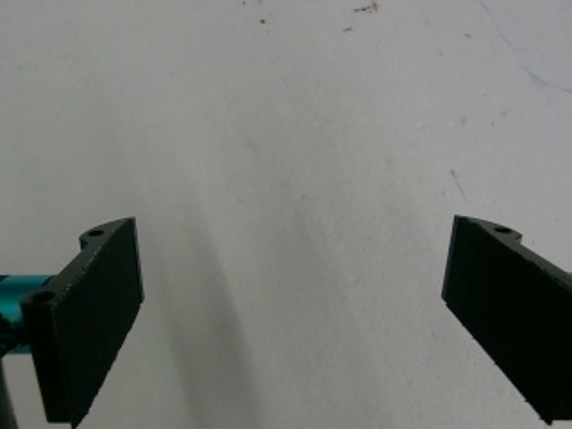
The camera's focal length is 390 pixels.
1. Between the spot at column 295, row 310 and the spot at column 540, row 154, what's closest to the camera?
The spot at column 295, row 310.
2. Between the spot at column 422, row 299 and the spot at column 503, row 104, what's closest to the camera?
The spot at column 422, row 299.
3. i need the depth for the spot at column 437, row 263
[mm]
About 175 mm.
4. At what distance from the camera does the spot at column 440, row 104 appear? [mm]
About 193 mm.
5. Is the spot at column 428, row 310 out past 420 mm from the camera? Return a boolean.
False
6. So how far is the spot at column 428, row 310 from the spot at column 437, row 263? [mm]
About 21 mm.
